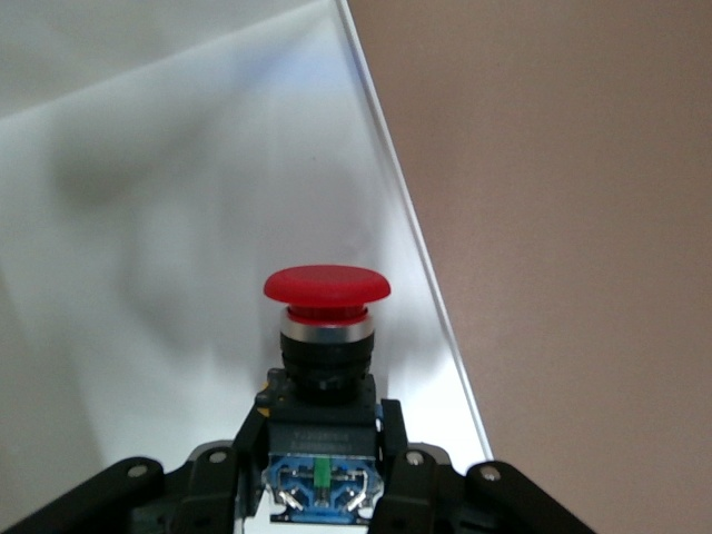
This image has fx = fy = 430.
The camera's distance to the surface at (452, 45) comes out to 193 millimetres.
In this image, the depth of the surface at (176, 239) is roughly 190 millimetres.
Taking depth into account, the surface at (354, 159) and the surface at (58, 263) are 140 millimetres apart.
